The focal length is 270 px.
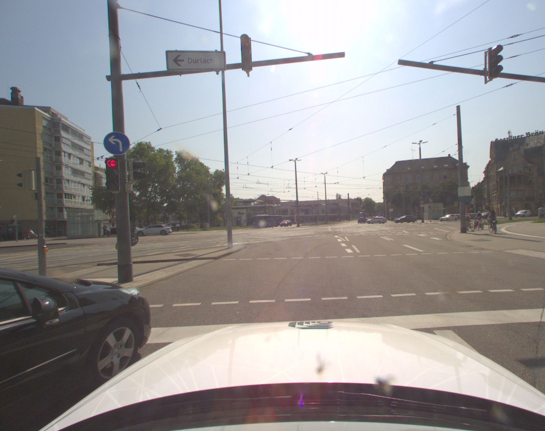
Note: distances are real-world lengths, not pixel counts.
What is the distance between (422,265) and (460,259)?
7.14ft

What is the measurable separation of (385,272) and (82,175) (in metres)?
74.1

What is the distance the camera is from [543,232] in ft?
49.5

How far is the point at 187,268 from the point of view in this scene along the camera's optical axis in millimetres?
9201

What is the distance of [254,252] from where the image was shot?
13.3 metres

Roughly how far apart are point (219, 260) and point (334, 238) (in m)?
11.6

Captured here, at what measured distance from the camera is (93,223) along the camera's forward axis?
43621 millimetres

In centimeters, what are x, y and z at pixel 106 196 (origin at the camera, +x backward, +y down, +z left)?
(-6153, -392, 3407)

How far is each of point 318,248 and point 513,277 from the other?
877 cm

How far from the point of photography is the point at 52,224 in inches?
2240

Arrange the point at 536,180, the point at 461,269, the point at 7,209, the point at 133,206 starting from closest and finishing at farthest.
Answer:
the point at 461,269 → the point at 7,209 → the point at 133,206 → the point at 536,180

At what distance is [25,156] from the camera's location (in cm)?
5305

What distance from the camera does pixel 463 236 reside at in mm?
17559

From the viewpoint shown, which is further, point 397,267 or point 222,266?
point 222,266

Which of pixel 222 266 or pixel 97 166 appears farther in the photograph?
pixel 97 166

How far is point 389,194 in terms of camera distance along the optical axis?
7588cm

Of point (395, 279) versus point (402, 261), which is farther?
point (402, 261)

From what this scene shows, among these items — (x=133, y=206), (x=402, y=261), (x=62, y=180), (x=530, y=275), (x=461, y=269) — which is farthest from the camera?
(x=133, y=206)

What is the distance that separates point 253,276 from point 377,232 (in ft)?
63.6

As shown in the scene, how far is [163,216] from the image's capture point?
73755 millimetres

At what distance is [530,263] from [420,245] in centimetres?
630

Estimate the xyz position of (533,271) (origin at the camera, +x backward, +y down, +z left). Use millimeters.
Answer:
(-6487, 1508, -7128)

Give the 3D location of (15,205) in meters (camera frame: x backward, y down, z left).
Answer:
(-52.66, -1.67, 43.60)
